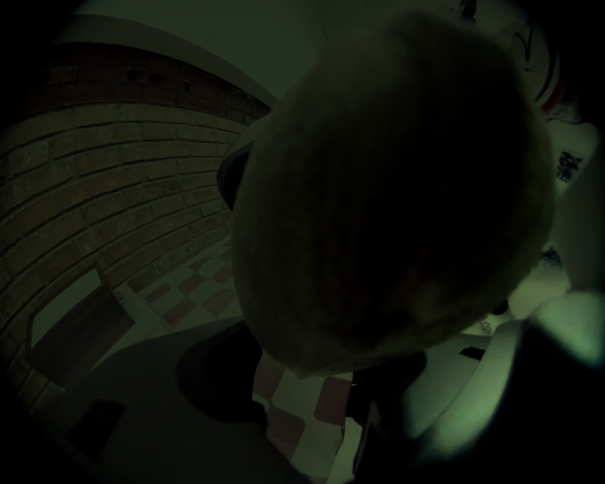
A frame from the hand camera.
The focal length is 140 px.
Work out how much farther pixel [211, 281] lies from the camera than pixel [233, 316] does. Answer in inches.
3.5
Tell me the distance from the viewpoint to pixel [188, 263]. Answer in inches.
17.6
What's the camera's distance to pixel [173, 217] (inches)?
15.0
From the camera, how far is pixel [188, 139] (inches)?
13.5
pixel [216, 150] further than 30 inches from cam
Nope
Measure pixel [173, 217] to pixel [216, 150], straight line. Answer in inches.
12.4
